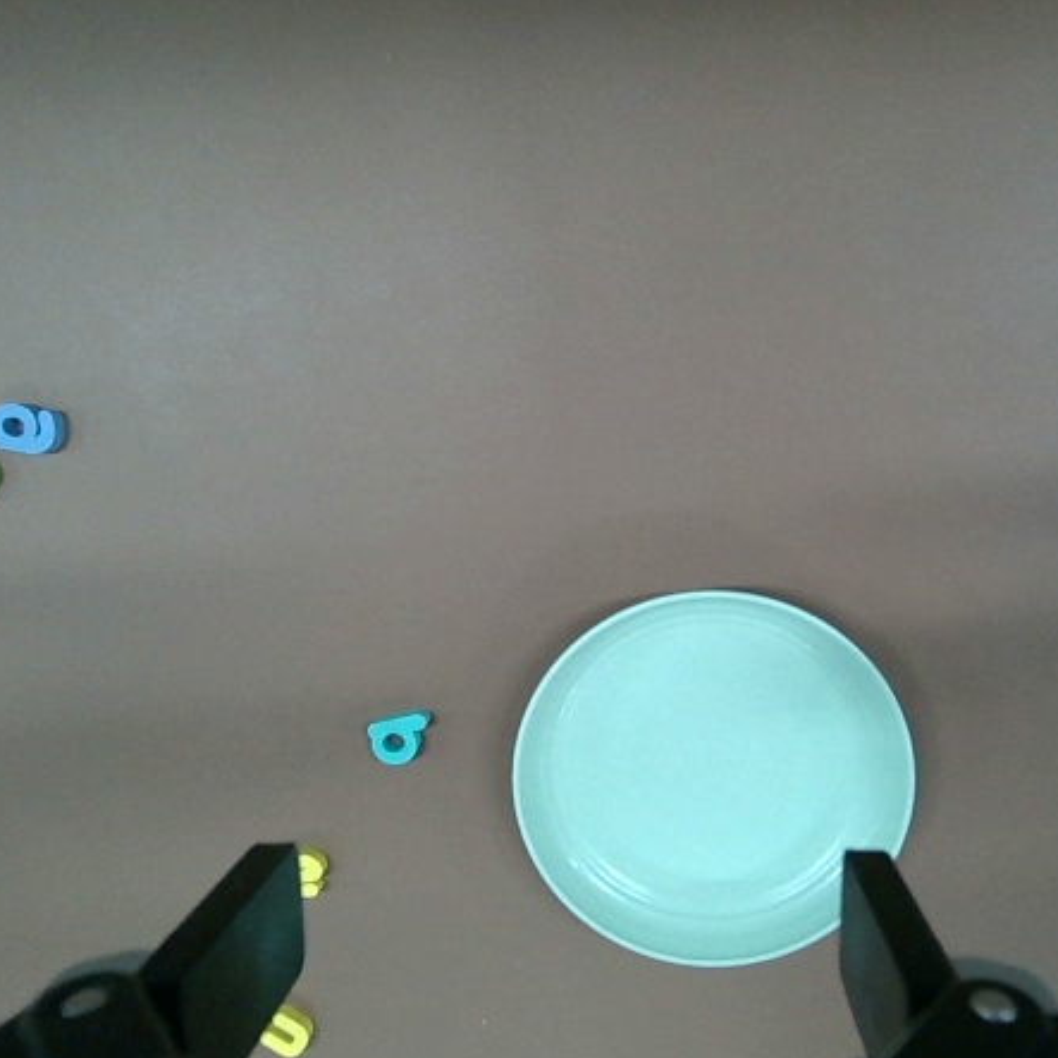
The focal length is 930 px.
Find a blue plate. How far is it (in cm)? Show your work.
Location: (712, 743)
Edge pixels: (590, 923), (830, 629)
Size in the image = sqrt((830 - 590)**2 + (923 - 629)**2) = 380 px
Real size ~ 19.5 cm
Distance from the camera = focal length * real size / size in the image = 930 * 19.5 / 380 = 47.7 cm
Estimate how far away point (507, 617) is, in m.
0.472
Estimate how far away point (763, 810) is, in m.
0.480
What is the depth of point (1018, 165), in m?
0.425
